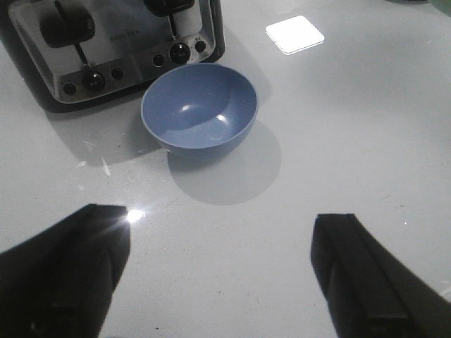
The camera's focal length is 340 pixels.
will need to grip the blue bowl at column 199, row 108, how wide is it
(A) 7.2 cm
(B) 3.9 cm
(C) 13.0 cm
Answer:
C
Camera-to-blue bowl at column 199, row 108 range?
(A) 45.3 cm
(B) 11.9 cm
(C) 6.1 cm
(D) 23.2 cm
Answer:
A
